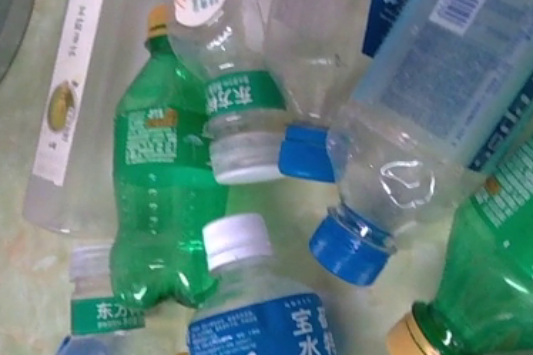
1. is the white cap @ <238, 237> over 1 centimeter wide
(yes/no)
yes
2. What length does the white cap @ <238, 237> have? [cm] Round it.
3 centimeters
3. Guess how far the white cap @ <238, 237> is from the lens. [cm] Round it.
25 centimeters
